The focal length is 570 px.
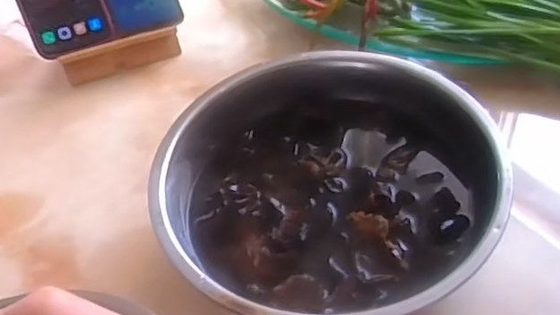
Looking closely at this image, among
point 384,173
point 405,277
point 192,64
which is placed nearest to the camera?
point 405,277

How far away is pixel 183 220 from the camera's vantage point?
0.444 meters

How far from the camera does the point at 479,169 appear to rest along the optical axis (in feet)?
1.616

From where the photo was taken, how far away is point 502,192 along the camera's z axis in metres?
0.388

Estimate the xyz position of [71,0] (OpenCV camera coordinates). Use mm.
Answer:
(-216, -164, 627)

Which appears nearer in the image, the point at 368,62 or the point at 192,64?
the point at 368,62

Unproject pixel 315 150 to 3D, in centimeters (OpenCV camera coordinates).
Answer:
(3.1, -0.6, 48.8)

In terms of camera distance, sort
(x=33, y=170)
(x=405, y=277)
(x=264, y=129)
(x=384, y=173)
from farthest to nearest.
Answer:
(x=33, y=170) → (x=264, y=129) → (x=384, y=173) → (x=405, y=277)

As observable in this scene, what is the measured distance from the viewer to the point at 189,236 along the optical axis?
1.426ft

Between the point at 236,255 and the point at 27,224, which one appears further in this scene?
the point at 27,224

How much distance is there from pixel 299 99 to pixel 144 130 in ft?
0.548

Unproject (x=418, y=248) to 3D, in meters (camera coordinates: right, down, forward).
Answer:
(0.104, 0.068, 0.414)

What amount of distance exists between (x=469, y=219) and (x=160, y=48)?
0.398 m

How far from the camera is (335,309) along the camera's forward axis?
1.268ft

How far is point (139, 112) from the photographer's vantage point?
0.604 metres

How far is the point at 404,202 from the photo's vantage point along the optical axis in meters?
0.435

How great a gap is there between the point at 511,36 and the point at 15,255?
51.3 centimetres

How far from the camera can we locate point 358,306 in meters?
0.387

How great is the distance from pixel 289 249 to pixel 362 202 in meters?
0.068

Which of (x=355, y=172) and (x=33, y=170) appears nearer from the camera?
(x=355, y=172)

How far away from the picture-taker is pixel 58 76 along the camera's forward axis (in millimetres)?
666

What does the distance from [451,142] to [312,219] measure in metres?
0.163

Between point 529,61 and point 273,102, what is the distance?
0.281m
